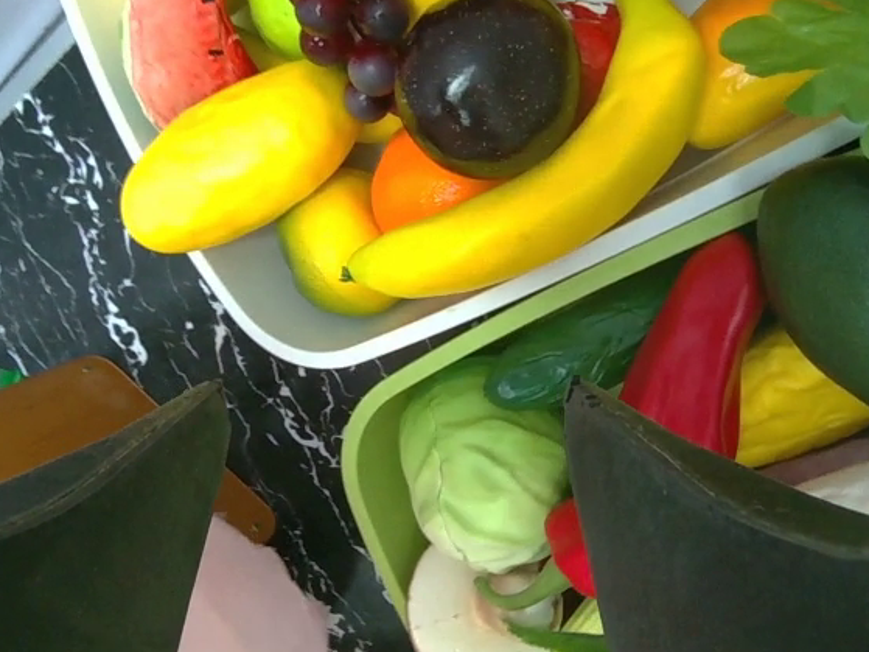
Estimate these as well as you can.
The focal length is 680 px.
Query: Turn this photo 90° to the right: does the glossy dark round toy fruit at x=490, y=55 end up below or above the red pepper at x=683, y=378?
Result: Above
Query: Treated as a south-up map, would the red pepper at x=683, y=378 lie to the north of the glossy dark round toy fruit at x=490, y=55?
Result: Yes
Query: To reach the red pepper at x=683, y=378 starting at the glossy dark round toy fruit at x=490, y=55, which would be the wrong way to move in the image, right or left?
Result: Left
